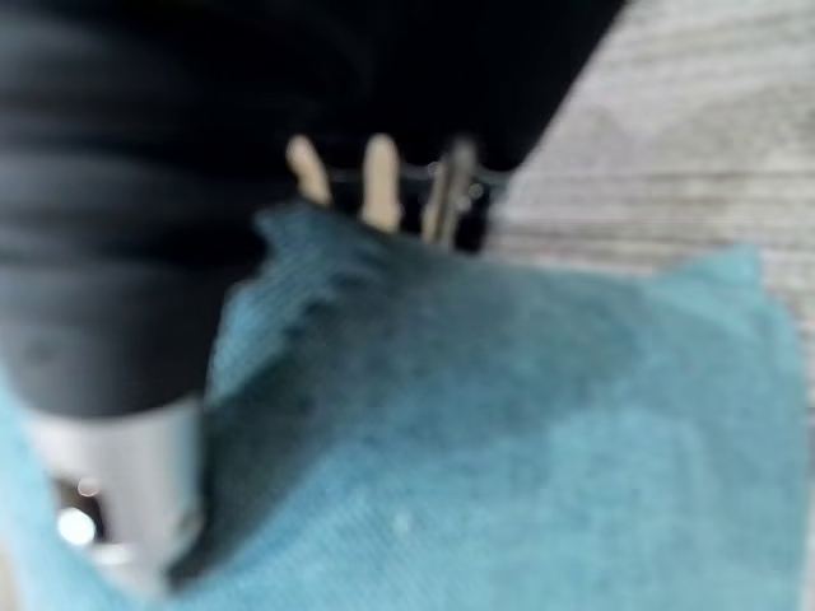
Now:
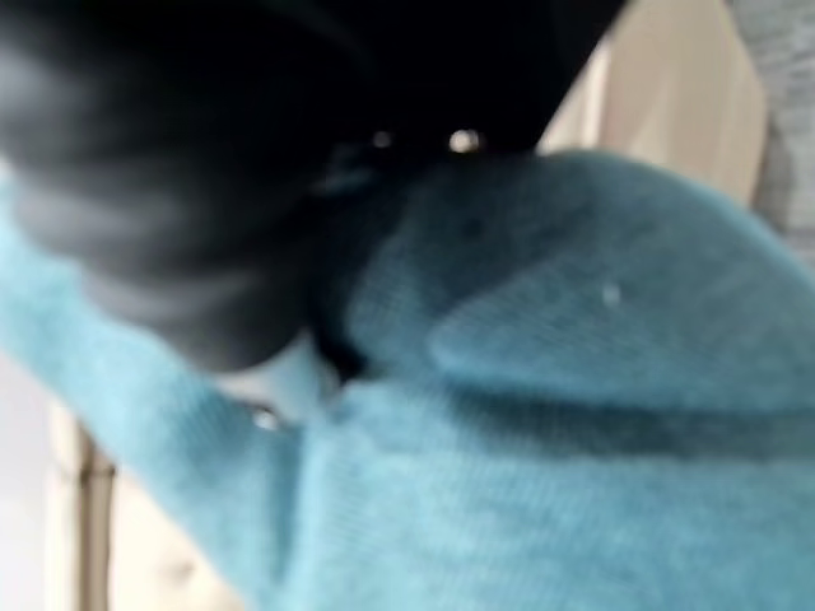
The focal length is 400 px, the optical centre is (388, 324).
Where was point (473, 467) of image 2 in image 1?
out of view
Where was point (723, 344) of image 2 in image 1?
out of view
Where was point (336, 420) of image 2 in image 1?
out of view
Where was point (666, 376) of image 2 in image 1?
out of view
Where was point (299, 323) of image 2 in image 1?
moved
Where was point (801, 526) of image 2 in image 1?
out of view
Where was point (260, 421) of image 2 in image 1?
out of view
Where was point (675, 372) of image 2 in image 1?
out of view
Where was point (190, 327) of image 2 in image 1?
moved
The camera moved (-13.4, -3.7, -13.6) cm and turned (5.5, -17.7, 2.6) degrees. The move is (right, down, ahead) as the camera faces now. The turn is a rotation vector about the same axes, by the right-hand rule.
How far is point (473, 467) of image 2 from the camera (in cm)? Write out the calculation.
In image 1: out of view, so can't triangulate
Estimated depth ≈ 7.4 cm
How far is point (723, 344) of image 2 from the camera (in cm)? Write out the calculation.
In image 1: out of view, so can't triangulate
Estimated depth ≈ 6.9 cm
